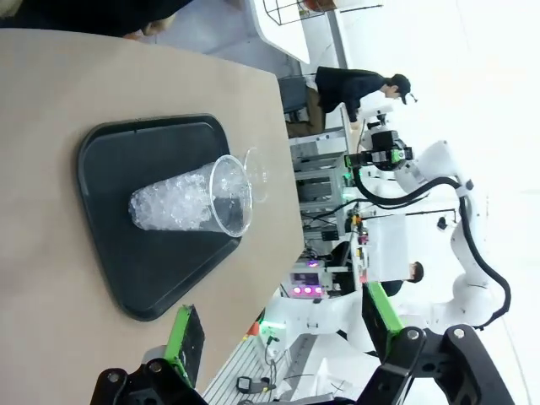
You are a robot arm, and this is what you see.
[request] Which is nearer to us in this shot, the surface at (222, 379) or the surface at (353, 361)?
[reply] the surface at (222, 379)
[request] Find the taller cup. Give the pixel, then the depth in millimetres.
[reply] (181, 202), 324 mm
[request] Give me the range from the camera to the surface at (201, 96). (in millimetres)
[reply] approximately 523 mm
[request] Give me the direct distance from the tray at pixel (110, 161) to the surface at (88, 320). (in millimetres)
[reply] approximately 197 mm
